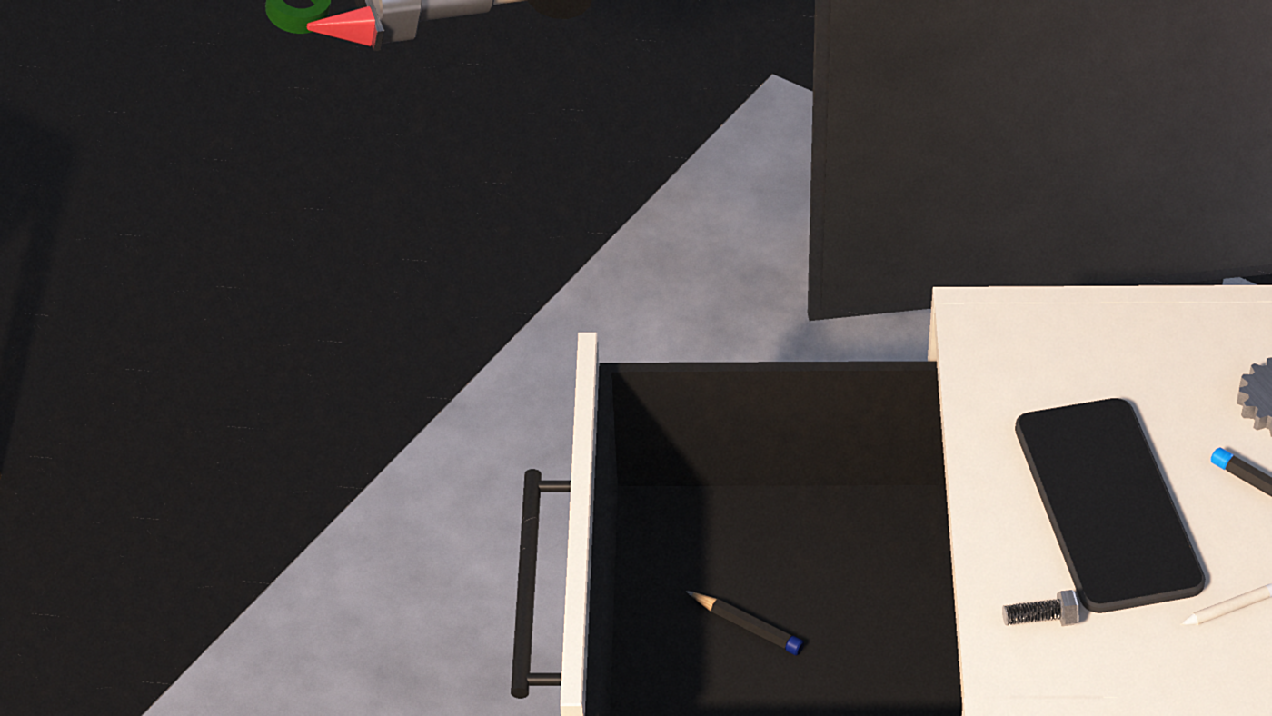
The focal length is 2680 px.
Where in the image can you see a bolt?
[1044,611]

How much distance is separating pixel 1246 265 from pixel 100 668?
1276 millimetres

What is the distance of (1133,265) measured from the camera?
77.05 inches

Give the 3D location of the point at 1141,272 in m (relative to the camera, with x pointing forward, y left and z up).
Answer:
(1.963, -0.370, 0.063)

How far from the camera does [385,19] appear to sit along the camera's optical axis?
216.8 centimetres

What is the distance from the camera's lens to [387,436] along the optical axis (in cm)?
288.4

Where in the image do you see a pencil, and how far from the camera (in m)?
(750, 623), 1.689 m

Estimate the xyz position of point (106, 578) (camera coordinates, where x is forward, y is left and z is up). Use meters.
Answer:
(2.764, 0.546, -0.227)

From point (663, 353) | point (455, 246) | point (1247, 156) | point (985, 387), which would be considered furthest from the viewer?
point (455, 246)

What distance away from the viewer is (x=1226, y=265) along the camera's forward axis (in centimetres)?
196.8

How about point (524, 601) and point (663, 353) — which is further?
point (663, 353)

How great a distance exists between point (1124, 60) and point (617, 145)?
55.90 inches

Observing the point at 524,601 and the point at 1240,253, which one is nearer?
the point at 524,601

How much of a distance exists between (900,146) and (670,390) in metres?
0.266

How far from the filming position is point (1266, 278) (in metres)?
3.003

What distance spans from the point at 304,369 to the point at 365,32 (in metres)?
0.847

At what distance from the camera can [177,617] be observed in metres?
2.727

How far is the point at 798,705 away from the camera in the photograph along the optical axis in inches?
65.27

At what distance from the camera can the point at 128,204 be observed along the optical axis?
3139 millimetres
